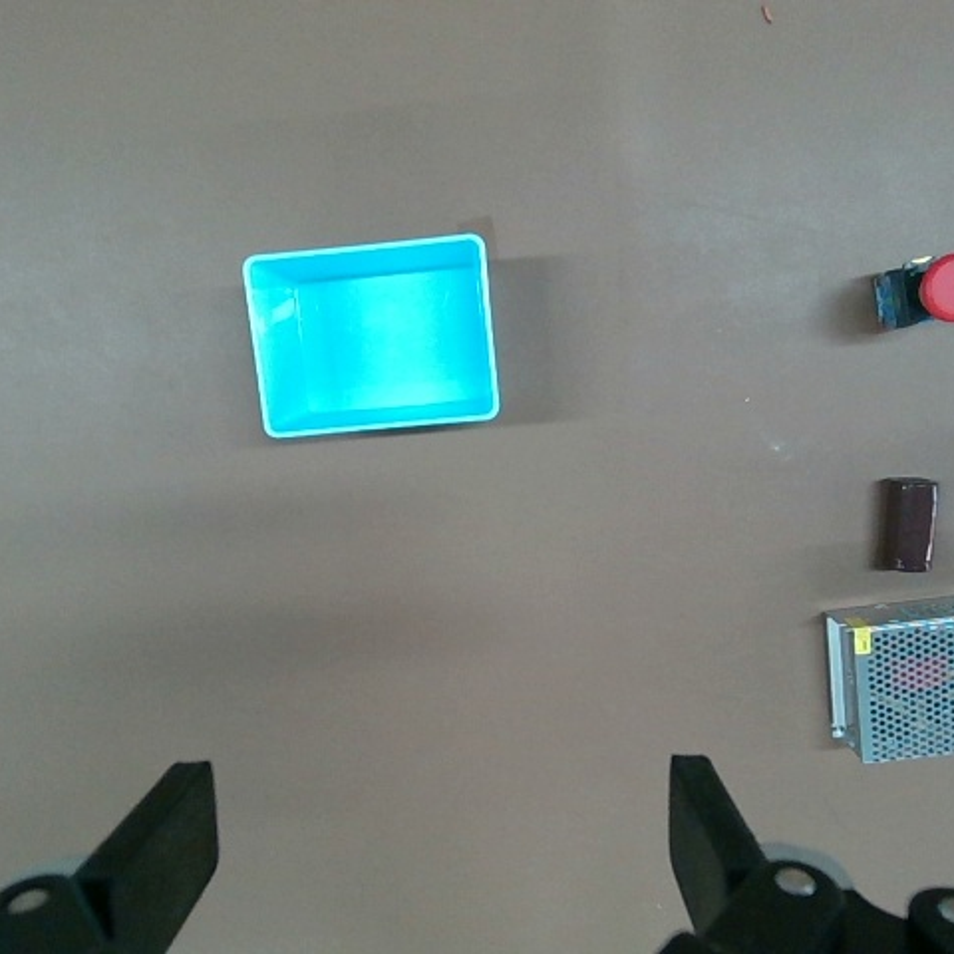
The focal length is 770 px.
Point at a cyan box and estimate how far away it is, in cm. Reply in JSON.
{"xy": [374, 334], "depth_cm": 52.7}
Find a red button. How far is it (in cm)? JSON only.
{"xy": [945, 291], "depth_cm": 43.8}
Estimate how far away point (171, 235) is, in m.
0.521
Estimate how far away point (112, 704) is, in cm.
57.8
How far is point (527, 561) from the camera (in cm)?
54.7
